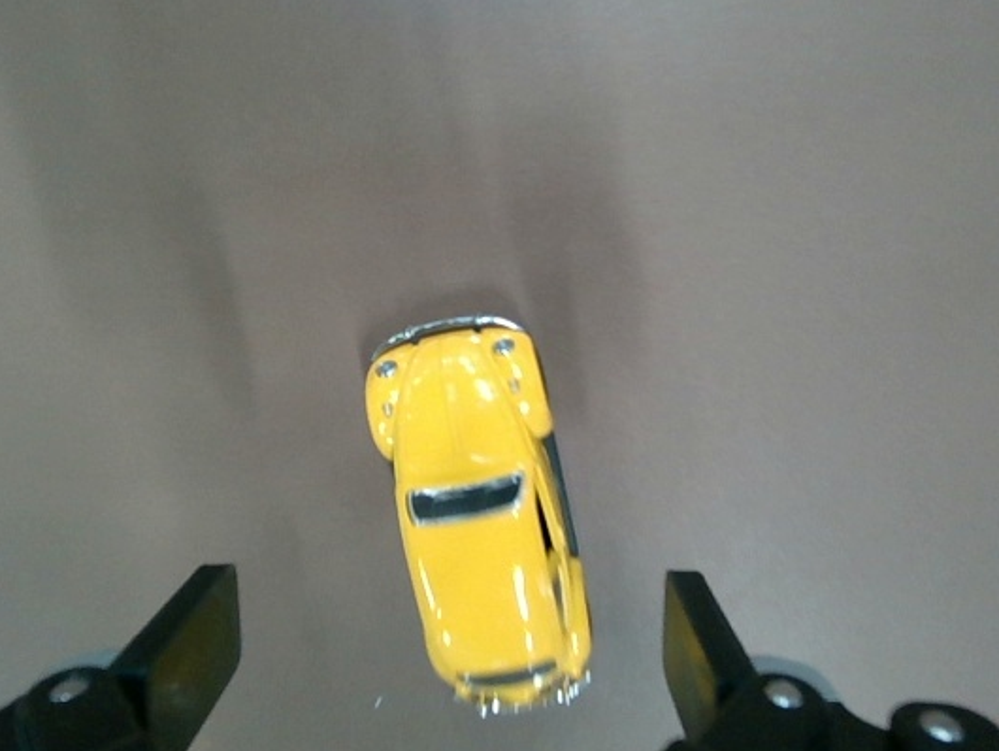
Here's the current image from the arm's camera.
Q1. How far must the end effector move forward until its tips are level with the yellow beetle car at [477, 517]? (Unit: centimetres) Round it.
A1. about 1 cm

